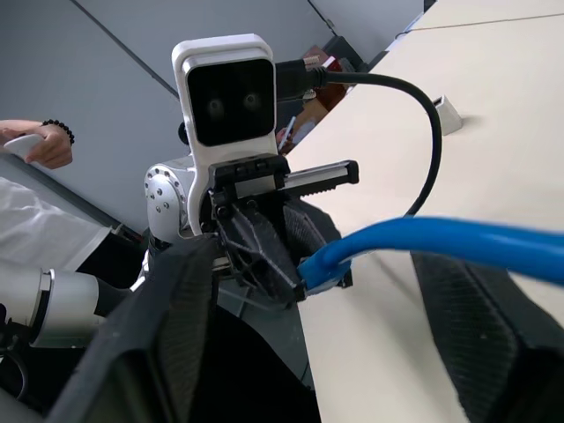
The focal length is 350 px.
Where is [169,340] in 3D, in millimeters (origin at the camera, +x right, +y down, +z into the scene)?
(-19, 23, 61)

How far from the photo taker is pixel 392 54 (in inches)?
26.66

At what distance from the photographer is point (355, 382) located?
250 millimetres

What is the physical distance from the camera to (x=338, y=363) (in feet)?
0.887

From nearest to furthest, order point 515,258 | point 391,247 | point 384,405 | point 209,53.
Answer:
point 515,258 → point 391,247 → point 209,53 → point 384,405

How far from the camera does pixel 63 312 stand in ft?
1.010

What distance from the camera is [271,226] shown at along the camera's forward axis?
14.6 cm

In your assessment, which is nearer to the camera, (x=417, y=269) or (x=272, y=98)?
(x=417, y=269)

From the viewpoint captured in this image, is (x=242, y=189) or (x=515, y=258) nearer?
(x=515, y=258)

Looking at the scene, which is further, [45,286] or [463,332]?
[45,286]

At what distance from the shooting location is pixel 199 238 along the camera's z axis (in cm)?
9.7

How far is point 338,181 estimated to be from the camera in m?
0.185

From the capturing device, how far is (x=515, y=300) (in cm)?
6.5

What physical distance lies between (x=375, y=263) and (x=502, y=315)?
256 mm

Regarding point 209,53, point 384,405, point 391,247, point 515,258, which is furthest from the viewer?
point 384,405

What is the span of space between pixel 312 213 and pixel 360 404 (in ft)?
0.516

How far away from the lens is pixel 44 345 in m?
0.308

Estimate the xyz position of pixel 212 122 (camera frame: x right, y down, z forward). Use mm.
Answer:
(-30, -42, 163)

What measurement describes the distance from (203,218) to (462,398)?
14.4cm

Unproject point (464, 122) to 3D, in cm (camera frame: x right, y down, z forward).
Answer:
(19.9, -9.5, 37.0)

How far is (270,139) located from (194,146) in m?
0.038
